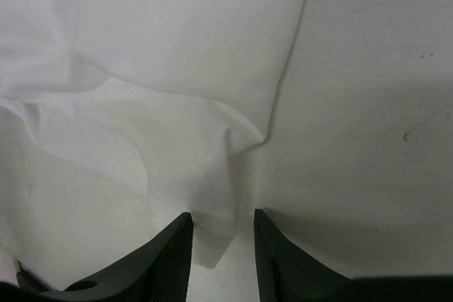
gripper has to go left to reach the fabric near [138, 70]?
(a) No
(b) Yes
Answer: b
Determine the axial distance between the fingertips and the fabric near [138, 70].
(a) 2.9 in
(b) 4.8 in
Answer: a
